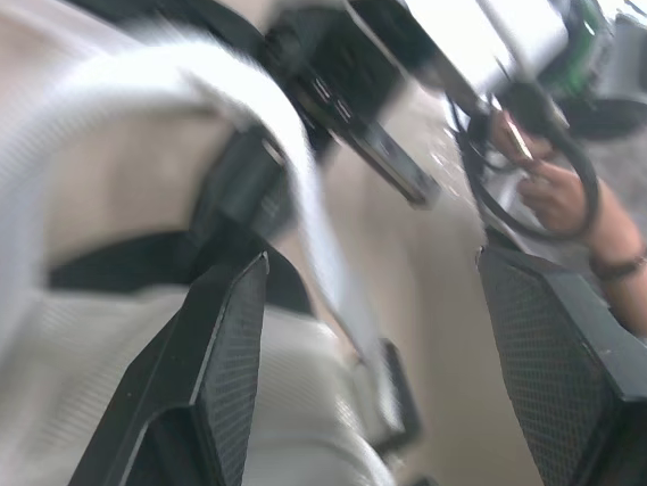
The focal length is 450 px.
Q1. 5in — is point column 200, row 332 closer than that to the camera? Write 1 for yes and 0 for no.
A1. 1

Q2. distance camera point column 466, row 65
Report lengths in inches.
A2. Maybe 4.1in.

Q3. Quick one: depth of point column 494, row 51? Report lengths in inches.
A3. 4.1in from the camera.

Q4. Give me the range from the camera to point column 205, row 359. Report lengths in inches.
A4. It's about 2.5in away.

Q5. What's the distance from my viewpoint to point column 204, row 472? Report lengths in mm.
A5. Looks like 64mm.

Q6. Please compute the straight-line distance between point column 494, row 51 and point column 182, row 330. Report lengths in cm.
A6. Around 9.1cm, point to point.

